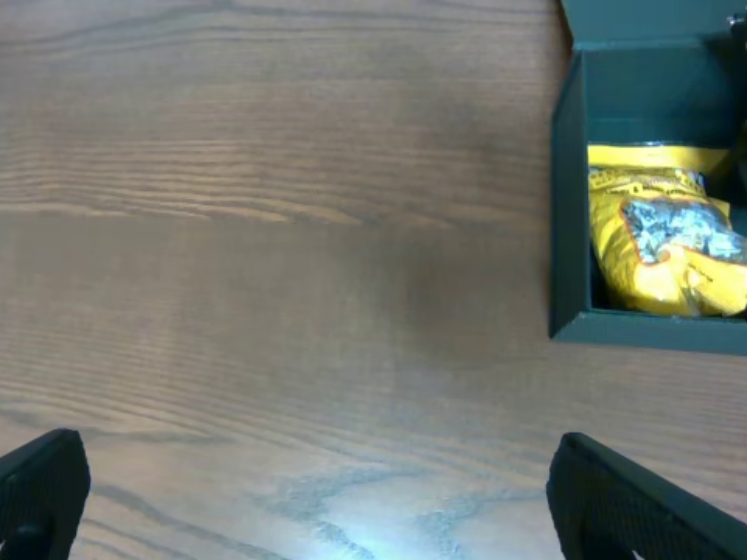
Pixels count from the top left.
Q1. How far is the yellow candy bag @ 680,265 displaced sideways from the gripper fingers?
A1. Right 20.7 centimetres

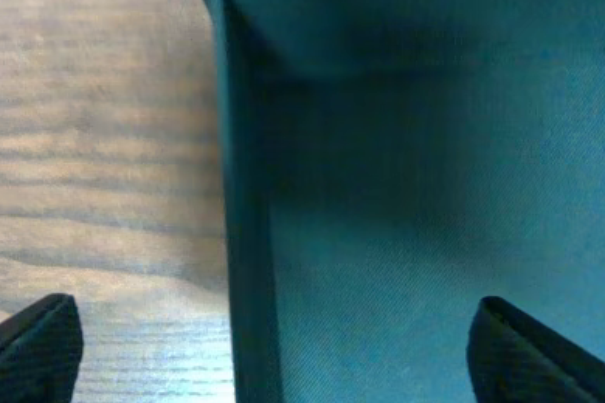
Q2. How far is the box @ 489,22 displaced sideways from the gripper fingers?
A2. Right 6.4 centimetres

